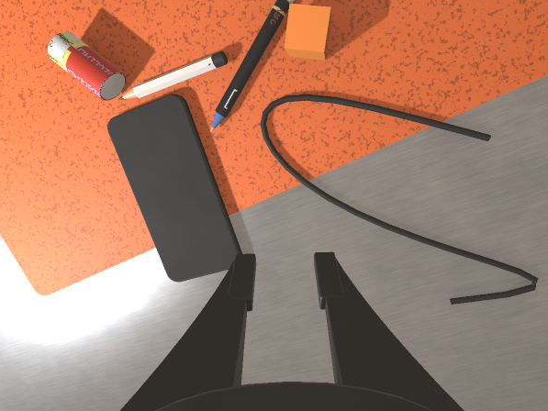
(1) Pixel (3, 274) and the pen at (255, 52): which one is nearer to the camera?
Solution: pen at (255, 52)
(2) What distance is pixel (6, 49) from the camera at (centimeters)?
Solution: 28.1
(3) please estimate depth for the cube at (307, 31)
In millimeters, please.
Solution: 211
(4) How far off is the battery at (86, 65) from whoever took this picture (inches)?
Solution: 9.6
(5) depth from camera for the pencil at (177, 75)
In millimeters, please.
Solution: 250
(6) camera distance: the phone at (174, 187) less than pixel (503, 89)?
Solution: No
